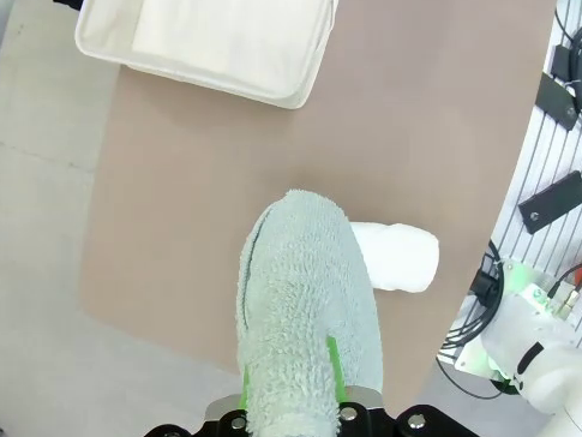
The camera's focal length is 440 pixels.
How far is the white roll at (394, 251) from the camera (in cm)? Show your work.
Actual size ≈ 8.5 cm
Edges: (393, 289), (396, 224)
Size in pixels = √((396 − 393)² + (289 − 224)²) = 65 px
Distance = focal length × actual size ÷ size in pixels = 440 × 8.5 ÷ 65 = 57.5 cm
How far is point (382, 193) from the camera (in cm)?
58.2
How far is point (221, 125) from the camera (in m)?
0.596
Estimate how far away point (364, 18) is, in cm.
52.2
